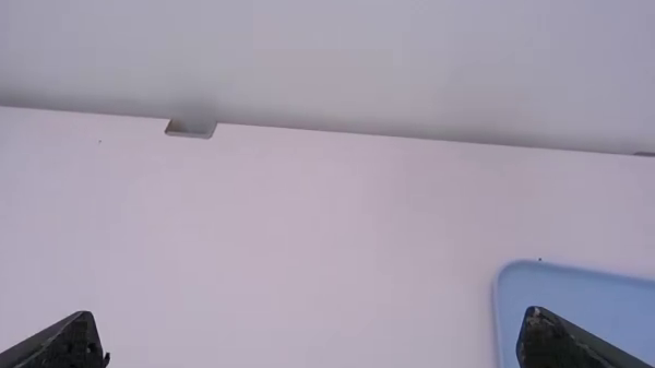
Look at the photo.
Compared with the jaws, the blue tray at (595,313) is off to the right.
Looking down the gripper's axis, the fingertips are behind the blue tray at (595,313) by 21.8 cm.
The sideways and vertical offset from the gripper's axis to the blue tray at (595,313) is 25.6 cm to the right and 20.3 cm down.
